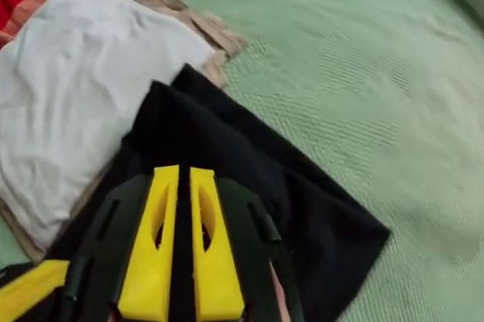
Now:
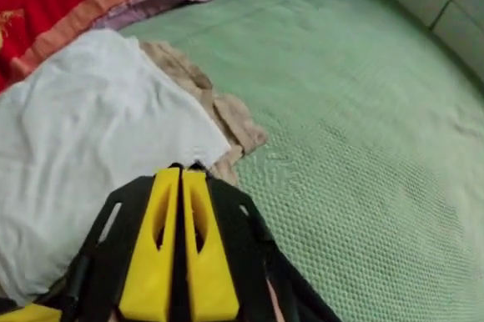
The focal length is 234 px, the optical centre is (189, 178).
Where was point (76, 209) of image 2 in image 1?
[82, 129]
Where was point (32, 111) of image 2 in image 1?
[27, 59]
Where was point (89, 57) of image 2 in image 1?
[70, 3]
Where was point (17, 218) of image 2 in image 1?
[28, 154]
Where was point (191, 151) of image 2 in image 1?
[179, 58]
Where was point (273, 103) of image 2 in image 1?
[248, 16]
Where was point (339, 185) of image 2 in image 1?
[323, 75]
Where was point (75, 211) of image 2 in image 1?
[82, 131]
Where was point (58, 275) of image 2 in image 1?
[77, 195]
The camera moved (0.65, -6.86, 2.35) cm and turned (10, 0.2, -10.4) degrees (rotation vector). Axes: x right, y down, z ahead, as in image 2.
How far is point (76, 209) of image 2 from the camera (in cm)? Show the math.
In image 1: (82, 129)
Lens distortion: too large to triangulate
Estimated depth ≈ 23.9 cm
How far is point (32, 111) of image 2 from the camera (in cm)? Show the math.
In image 1: (27, 59)
Lens distortion: too large to triangulate
Estimated depth ≈ 26.1 cm
